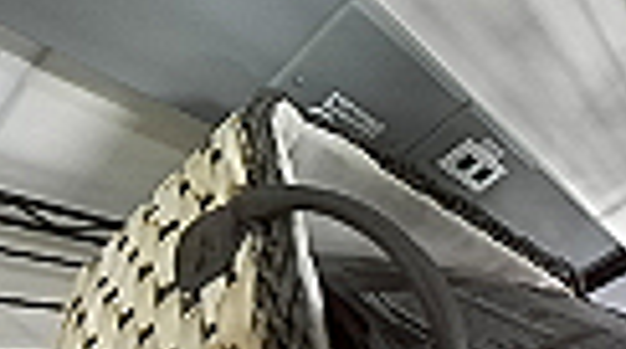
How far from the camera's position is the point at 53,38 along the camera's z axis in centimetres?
24.3

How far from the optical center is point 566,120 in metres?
0.44

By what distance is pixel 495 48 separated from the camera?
1.179 ft

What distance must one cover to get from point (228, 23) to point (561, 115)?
0.34 m

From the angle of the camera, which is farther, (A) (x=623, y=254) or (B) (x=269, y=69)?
(A) (x=623, y=254)

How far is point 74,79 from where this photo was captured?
30.7 cm

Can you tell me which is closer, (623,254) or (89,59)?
(89,59)

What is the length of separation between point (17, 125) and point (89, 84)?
59mm

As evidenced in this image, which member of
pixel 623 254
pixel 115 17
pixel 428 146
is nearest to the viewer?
pixel 115 17

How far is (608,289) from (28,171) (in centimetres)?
74.1

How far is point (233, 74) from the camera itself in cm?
27.7

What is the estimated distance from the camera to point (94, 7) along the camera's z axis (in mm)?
234

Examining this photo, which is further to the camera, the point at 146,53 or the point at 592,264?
the point at 592,264

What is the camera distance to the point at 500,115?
41.7 cm

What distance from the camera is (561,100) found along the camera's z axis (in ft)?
1.38

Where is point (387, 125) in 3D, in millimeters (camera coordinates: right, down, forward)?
(55, -36, 332)

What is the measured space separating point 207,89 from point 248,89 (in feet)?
0.08

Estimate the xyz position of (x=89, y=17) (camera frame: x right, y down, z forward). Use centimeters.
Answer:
(-11.0, -7.8, 23.8)

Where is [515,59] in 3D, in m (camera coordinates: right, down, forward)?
(0.170, -0.097, 0.371)

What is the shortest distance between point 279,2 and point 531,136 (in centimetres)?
31.7

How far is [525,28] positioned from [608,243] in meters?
0.37

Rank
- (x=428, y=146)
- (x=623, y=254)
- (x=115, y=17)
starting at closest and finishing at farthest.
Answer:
(x=115, y=17), (x=428, y=146), (x=623, y=254)

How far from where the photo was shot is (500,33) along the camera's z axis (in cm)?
34.9
